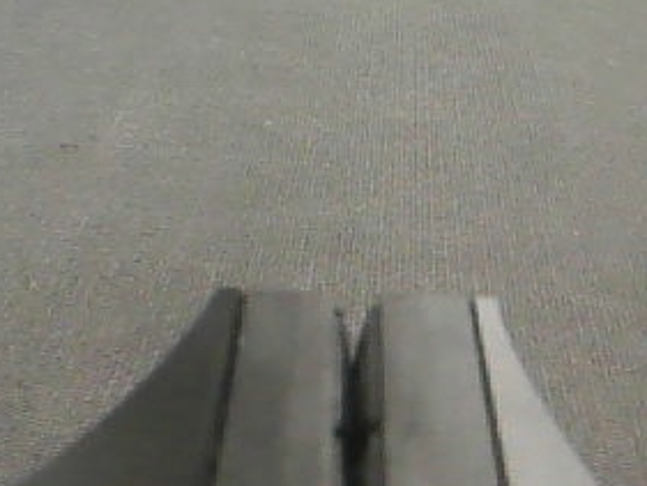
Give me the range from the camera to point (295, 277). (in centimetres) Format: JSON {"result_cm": 40}
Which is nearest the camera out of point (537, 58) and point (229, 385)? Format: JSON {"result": "point (229, 385)"}
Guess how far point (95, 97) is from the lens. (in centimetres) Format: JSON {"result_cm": 54}
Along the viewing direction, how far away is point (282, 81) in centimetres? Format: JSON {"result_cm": 57}
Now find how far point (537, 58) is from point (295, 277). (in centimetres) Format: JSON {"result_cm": 28}
